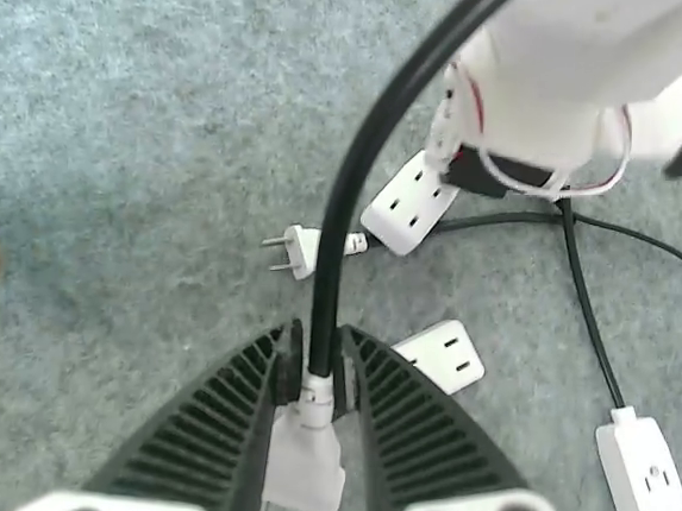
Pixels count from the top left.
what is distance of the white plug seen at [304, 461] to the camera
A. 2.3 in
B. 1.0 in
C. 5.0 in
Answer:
C
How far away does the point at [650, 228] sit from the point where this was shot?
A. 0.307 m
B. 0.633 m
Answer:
A
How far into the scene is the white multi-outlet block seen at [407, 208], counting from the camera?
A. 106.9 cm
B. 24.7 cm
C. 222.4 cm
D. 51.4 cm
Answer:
B
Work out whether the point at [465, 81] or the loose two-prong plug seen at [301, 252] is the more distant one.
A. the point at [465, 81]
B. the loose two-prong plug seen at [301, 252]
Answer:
B
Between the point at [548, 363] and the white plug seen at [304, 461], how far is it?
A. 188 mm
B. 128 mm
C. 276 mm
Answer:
A
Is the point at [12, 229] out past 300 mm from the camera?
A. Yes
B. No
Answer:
B
